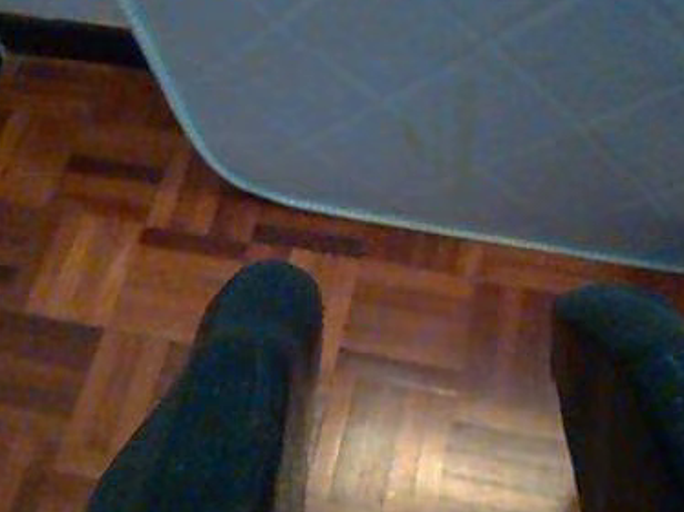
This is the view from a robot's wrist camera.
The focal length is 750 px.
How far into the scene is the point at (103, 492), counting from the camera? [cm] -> 6.5
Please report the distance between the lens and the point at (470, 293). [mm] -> 724
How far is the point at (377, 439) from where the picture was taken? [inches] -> 26.7
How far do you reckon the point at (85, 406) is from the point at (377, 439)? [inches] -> 11.3
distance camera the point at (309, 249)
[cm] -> 76.6
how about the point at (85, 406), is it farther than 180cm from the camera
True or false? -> false
